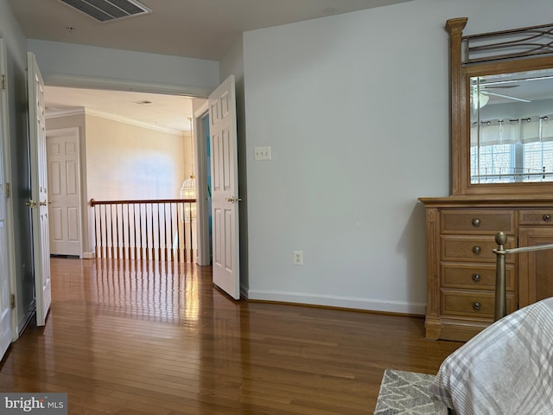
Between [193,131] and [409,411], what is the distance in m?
4.41

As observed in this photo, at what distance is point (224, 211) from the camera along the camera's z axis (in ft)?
12.1

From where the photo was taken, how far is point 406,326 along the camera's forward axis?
2.71 meters

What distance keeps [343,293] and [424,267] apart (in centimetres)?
66

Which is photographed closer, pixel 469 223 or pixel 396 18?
pixel 469 223

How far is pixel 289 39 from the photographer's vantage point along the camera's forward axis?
3.23m

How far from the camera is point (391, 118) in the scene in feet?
9.66

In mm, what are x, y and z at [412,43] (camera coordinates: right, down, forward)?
(1006, -1210, 2879)

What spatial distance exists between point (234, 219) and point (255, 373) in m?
1.59

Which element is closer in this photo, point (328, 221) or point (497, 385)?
point (497, 385)

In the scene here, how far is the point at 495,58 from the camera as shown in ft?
8.75

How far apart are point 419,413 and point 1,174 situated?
2.59m

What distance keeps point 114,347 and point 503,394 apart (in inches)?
84.4

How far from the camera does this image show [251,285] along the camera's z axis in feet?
11.4

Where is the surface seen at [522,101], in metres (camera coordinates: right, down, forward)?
(1.67, -0.72, 2.64)

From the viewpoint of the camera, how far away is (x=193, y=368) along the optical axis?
208 centimetres

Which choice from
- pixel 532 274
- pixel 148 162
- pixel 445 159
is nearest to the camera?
pixel 532 274

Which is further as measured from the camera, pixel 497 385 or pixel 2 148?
pixel 2 148

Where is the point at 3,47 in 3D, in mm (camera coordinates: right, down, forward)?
(-1736, -1015, 2480)

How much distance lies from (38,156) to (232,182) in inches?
58.0

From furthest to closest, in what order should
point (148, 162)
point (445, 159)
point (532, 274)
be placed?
point (148, 162)
point (445, 159)
point (532, 274)

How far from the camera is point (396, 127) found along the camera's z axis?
294cm

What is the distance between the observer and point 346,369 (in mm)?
2041
